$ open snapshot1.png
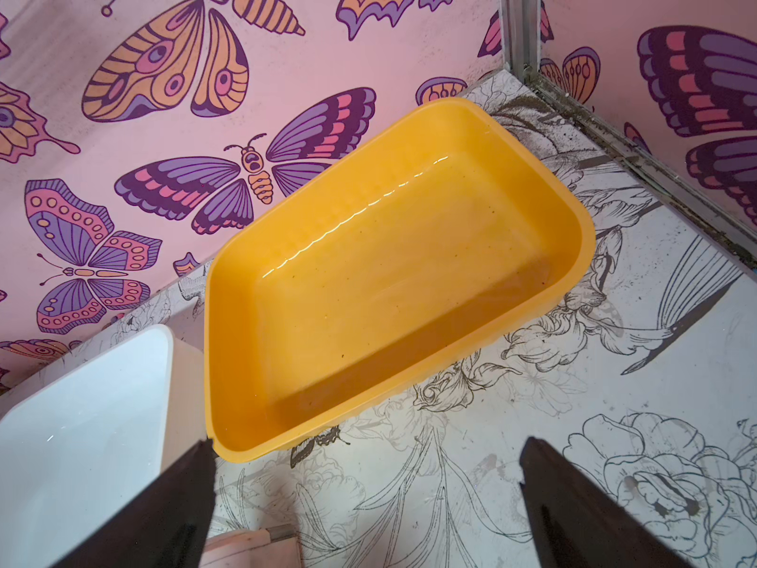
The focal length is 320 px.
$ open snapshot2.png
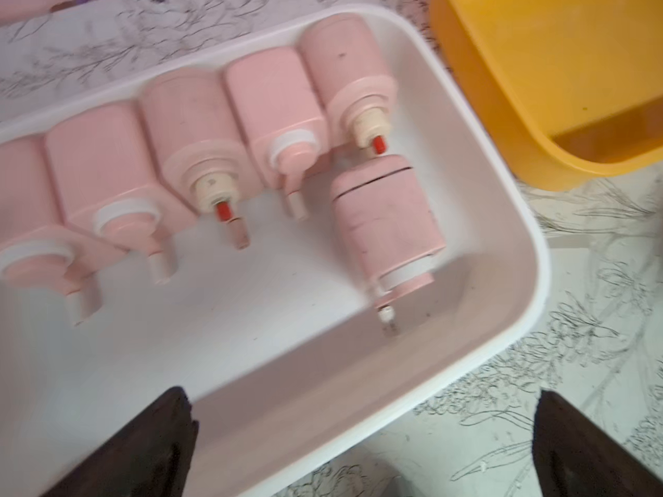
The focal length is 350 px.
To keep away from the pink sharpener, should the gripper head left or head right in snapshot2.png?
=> Right
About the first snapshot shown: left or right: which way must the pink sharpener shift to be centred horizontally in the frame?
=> Right
